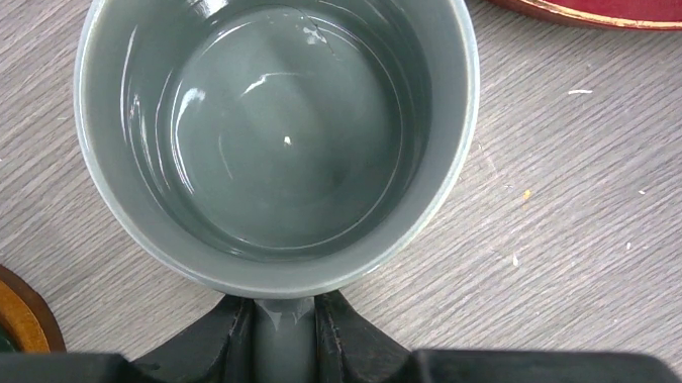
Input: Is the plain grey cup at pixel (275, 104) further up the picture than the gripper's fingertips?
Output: yes
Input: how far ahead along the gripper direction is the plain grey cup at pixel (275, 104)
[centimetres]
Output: 3.0
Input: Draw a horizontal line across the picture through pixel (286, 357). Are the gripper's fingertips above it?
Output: yes
